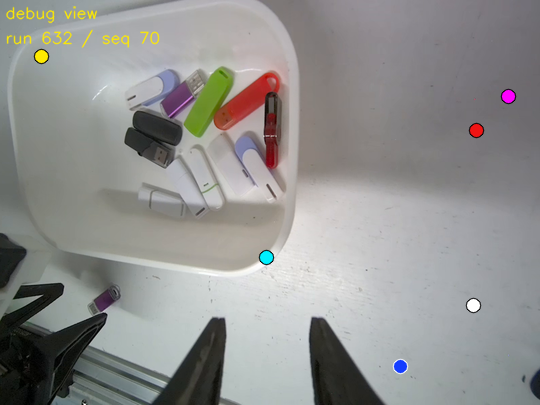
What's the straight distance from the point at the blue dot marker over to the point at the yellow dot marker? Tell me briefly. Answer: It comes to 15.5 inches.
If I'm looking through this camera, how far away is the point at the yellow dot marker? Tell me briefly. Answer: The camera is 7.2 inches from the point at the yellow dot marker.
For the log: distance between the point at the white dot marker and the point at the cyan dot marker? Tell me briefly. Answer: roughly 6.5 inches
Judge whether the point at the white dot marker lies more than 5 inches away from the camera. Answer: Yes
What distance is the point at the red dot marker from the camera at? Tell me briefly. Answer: The point at the red dot marker sits about 6.5 inches away.
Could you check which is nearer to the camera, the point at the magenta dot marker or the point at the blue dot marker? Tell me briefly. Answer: The point at the magenta dot marker is closer to the camera.
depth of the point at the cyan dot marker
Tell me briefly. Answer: It's roughly 6.0 inches from the lens.
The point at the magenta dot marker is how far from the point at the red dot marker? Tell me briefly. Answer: approx 1.0 inches
